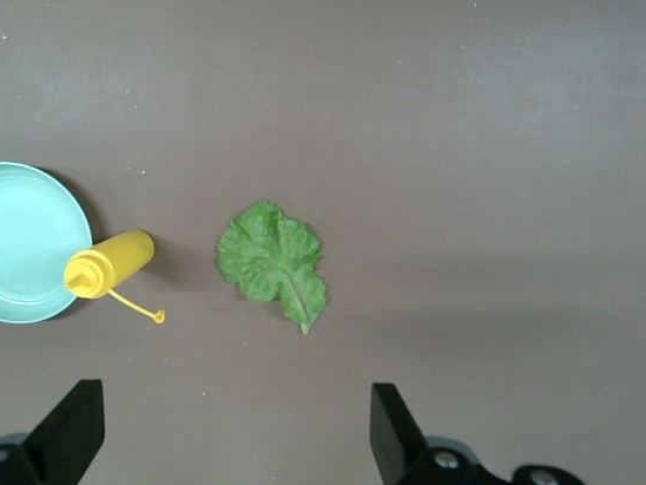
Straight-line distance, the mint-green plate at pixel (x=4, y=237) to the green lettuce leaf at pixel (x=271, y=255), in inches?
13.2 in
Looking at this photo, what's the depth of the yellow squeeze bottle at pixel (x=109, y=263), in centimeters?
41.8 cm
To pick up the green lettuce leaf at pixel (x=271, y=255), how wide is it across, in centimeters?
14.4 cm
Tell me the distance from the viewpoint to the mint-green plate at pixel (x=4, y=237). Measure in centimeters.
56.6 cm
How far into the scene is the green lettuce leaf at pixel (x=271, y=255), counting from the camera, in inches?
21.7 in
